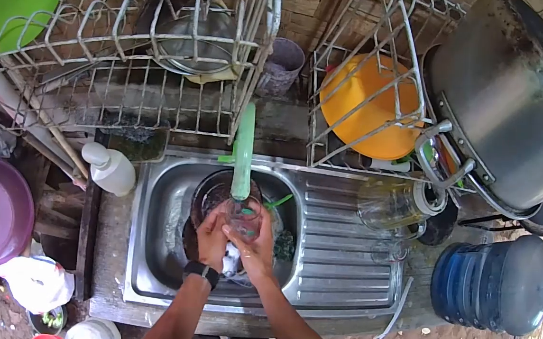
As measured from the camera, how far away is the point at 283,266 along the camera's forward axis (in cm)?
72.6

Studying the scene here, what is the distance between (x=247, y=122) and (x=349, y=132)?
6.70 inches

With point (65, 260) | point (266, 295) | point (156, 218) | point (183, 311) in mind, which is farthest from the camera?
point (65, 260)

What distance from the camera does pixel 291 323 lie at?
43.9 cm

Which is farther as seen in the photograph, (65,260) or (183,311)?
(65,260)

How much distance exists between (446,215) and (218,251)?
27.35 inches

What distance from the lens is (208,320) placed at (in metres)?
0.615

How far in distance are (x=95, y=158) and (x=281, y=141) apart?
1.597 feet

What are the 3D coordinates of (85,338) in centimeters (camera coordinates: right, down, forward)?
(-80.4, 73.0, 92.7)

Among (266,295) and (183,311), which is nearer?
(183,311)

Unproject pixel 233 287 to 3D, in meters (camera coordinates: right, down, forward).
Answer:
(-0.096, 0.306, 0.711)

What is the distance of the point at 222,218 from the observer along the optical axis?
556 millimetres

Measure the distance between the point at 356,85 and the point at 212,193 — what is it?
0.414m

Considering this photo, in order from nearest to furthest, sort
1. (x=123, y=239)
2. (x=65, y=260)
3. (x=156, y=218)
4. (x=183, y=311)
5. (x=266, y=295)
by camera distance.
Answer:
(x=183, y=311) → (x=266, y=295) → (x=123, y=239) → (x=156, y=218) → (x=65, y=260)

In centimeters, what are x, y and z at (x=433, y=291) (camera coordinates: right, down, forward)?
(51.9, 35.5, 75.0)

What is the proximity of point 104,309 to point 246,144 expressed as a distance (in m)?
0.546

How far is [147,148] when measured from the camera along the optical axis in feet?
2.232

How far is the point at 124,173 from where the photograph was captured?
1.860 ft

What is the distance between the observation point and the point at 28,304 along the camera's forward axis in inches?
32.85

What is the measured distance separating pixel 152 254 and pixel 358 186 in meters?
0.593

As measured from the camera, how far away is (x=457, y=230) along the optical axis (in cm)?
85.3

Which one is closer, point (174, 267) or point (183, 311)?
point (183, 311)

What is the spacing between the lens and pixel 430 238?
77.4cm
